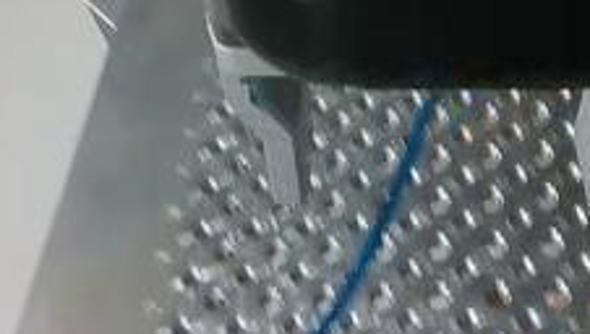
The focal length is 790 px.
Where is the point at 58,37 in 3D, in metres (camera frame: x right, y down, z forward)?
(-0.429, -0.238, 1.508)

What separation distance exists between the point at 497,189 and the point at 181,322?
0.408 feet

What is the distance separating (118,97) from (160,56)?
2.8 cm

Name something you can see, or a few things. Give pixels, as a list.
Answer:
- blue cable (374, 238)

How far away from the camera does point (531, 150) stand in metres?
0.298

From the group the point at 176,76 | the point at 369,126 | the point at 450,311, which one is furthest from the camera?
the point at 176,76

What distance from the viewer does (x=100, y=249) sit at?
1.035 feet

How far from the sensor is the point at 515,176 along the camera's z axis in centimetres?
29.6

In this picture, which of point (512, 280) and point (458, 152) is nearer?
point (512, 280)

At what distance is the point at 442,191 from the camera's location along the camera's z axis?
297 mm

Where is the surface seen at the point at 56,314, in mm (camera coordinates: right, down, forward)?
(-86, 53, 304)

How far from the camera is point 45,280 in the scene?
313 mm

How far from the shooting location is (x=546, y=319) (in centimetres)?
25.9

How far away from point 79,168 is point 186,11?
94 millimetres

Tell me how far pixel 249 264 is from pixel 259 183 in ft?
0.121

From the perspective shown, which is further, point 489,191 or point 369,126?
point 369,126

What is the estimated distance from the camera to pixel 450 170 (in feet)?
0.987

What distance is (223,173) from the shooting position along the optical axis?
12.75 inches
